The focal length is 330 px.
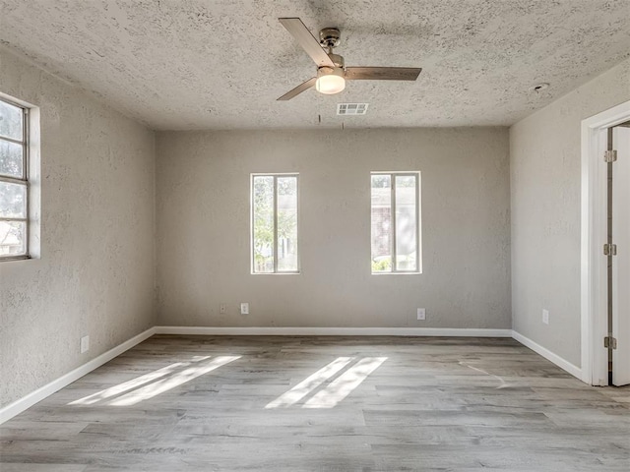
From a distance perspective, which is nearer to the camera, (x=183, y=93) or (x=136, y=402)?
(x=136, y=402)

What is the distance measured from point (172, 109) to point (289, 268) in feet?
7.31

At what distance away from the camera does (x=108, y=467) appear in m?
1.81

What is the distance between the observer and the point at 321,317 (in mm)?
4098

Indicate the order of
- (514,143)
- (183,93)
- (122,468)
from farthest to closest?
(514,143) > (183,93) > (122,468)

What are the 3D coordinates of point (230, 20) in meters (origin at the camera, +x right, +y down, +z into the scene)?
(-0.50, -1.28, 1.94)

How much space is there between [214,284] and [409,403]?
2.68m

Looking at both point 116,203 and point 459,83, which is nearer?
point 459,83

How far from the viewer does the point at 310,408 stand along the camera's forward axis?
2.38 m

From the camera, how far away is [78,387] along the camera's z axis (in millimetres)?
2705

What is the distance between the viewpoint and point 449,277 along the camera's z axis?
4055 mm

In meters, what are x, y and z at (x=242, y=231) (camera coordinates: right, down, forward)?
(-0.91, -0.06, 4.12)

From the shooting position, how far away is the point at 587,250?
9.13 ft

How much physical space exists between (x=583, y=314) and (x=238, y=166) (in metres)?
3.85

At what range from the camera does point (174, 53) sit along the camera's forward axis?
90.5 inches

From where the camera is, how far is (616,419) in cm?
224

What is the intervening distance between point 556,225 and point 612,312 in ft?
2.88

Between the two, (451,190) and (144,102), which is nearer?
(144,102)

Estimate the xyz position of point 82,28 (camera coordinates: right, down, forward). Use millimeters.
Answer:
(-1426, -1275, 2006)

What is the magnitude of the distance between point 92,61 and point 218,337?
301cm

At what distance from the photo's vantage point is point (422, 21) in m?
1.96

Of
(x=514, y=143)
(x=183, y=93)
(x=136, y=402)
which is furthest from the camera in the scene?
(x=514, y=143)

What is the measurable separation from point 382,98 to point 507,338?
314 cm
